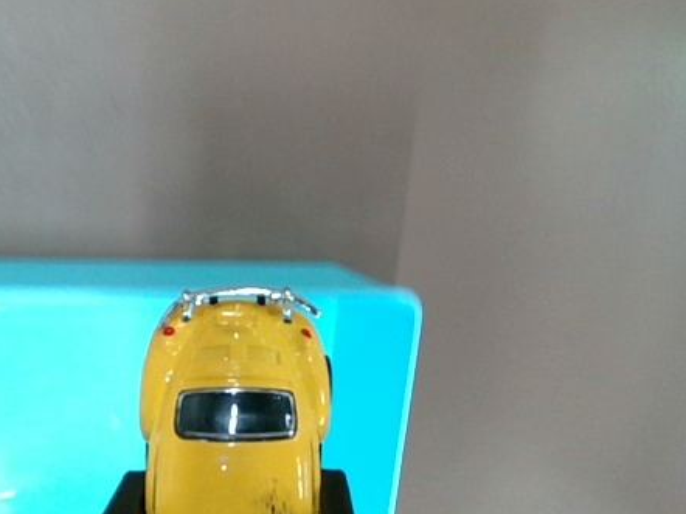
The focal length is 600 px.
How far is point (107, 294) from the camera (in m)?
0.280
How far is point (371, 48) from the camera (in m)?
0.377
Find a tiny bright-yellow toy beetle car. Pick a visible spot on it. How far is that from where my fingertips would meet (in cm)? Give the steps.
Where the fingertips would meet: at (232, 503), depth ≈ 16.4 cm
Tiny bright-yellow toy beetle car: at (236, 384), depth ≈ 12.9 cm
Forward = object depth - fingertip depth = 12.9 - 16.4 = -3.5 cm
Right of the fingertips ≈ 0.3 cm
Down from the fingertips ≈ -3.9 cm
Straight-line distance = sqrt(forward^2 + right^2 + down^2) = sqrt((-3.5)^2 + 0.3^2 + (-3.9)^2) = 5.2 cm
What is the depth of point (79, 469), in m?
0.399
